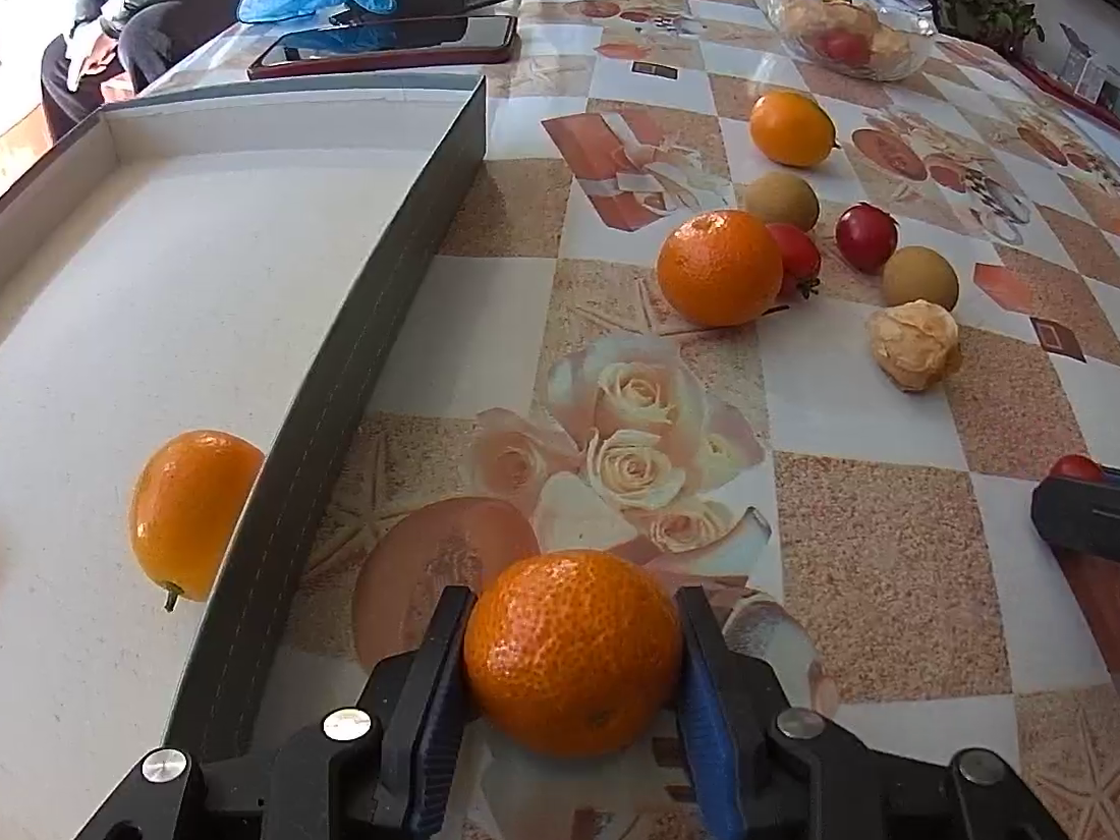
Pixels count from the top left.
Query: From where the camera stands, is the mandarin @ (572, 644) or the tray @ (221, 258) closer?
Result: The mandarin.
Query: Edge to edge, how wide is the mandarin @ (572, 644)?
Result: It measures about 1.4 in.
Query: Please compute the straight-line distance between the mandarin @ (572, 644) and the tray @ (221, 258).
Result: approx 7.3 in
